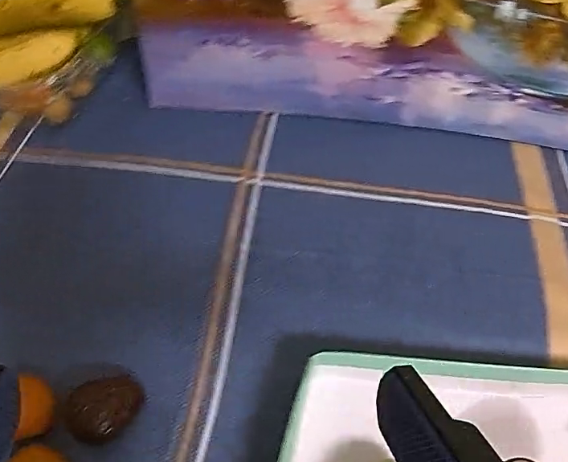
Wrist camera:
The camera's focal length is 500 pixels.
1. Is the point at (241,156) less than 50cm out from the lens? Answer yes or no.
Yes
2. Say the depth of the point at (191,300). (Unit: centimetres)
It's 28.7cm away.
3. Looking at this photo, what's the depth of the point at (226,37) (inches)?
It's about 13.3in away.
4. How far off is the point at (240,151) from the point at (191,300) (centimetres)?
I'd say 12.2cm.
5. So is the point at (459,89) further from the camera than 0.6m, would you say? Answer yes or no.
No
